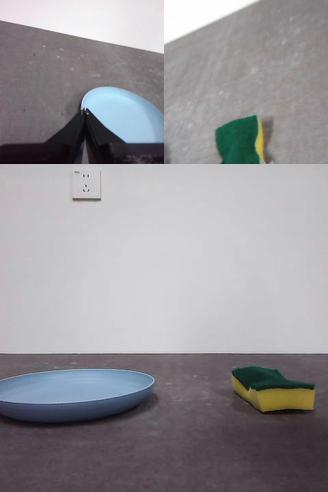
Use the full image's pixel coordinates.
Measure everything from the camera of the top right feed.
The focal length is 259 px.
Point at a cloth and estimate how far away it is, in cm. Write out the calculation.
Pixel: (237, 154)
Endpoints: (220, 156), (264, 160)
Size in pixels = sqrt((264 - 220)^2 + (160 - 156)^2) = 44 px
Actual size: about 5.8 cm
Depth = focal length * actual size / size in pixels = 259 * 5.8 / 44 = 34.1 cm
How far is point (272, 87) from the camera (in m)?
0.430
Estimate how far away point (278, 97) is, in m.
0.406
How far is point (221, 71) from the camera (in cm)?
54.4
